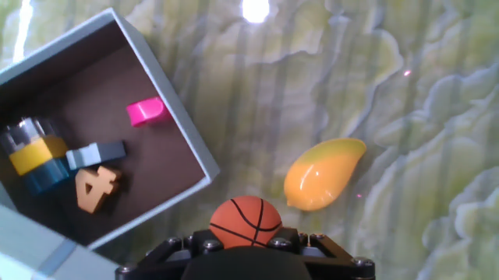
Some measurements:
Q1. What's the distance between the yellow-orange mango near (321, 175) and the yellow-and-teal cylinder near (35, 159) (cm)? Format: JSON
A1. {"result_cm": 23.7}

